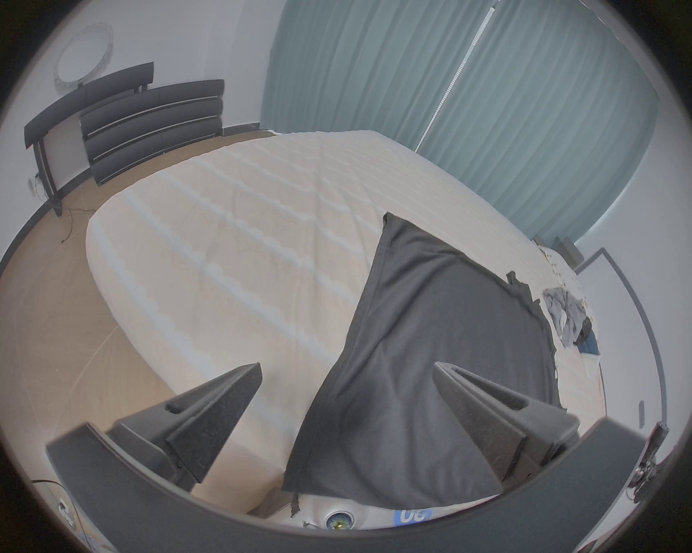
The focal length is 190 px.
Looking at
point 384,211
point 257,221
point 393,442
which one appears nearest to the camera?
point 393,442

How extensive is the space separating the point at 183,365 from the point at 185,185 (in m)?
0.285

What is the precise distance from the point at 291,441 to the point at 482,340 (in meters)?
0.301

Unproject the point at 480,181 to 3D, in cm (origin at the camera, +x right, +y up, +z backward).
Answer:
(107.7, 75.2, -117.6)

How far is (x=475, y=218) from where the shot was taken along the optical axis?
61.3 cm

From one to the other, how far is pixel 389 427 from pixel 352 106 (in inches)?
73.90

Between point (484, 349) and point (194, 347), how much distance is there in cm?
37.9

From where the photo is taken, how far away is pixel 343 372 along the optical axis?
168mm

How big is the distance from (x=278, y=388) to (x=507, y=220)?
149.9 cm

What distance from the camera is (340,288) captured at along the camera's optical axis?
0.225 metres

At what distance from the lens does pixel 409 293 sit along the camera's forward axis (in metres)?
0.251

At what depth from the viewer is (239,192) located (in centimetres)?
26.6

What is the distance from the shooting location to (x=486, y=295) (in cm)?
32.4

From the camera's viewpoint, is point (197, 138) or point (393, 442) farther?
point (197, 138)

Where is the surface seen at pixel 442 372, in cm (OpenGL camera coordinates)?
(4.7, -4.6, -7.7)

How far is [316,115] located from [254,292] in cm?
189.9

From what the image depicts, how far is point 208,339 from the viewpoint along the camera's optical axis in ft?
0.473

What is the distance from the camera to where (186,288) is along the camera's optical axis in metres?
0.159

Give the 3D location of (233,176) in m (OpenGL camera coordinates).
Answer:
(-0.205, 0.182, -0.284)

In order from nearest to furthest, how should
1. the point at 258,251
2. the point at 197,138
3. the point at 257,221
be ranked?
the point at 258,251
the point at 257,221
the point at 197,138

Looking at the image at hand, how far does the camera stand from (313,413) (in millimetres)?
138

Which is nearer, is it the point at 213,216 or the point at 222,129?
the point at 213,216

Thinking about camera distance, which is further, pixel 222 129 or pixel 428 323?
pixel 222 129
